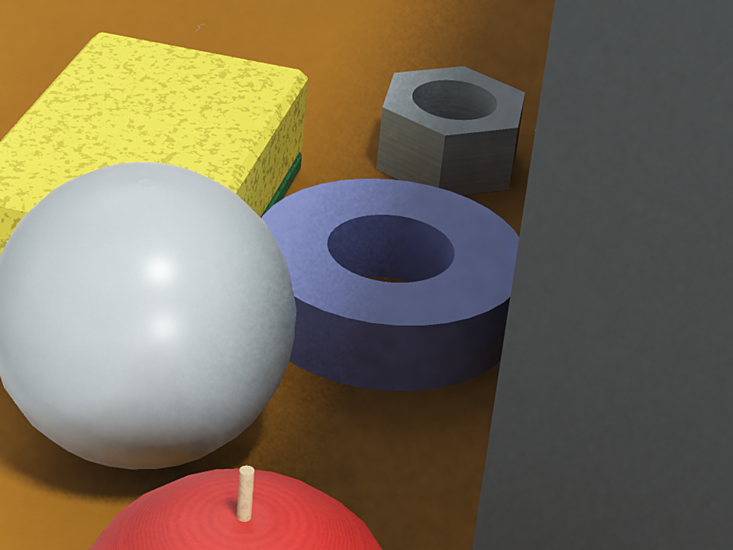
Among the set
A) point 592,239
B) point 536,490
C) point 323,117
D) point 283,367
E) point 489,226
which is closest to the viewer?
point 592,239

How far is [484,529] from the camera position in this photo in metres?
0.31

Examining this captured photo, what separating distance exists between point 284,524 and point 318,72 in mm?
290

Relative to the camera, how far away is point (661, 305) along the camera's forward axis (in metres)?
0.28

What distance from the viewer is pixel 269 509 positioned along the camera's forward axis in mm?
328

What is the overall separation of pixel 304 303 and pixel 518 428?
0.15 meters

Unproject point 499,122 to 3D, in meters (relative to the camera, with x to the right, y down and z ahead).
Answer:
(0.037, -0.043, 0.533)

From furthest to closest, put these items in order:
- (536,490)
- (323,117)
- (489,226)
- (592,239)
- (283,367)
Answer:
(323,117) > (489,226) > (283,367) > (536,490) > (592,239)

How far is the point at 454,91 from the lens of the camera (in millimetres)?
555

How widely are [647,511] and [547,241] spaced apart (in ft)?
0.17

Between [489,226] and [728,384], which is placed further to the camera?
[489,226]

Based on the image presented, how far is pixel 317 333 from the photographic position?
45.3 centimetres

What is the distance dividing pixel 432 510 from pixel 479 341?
0.177ft

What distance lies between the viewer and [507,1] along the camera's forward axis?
653mm

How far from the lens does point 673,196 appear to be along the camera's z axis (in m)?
0.28

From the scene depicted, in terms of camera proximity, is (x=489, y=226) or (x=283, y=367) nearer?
(x=283, y=367)

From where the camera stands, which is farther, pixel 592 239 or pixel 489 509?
pixel 489 509

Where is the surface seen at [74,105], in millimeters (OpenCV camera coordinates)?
(-76, -44, 498)

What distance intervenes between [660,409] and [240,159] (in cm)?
20.8

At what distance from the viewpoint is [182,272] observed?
385 millimetres

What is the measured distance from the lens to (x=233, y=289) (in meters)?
0.39

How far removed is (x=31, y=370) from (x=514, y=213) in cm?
18.3

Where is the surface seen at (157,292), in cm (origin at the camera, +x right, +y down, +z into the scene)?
(-4.2, 0.4, 38.3)
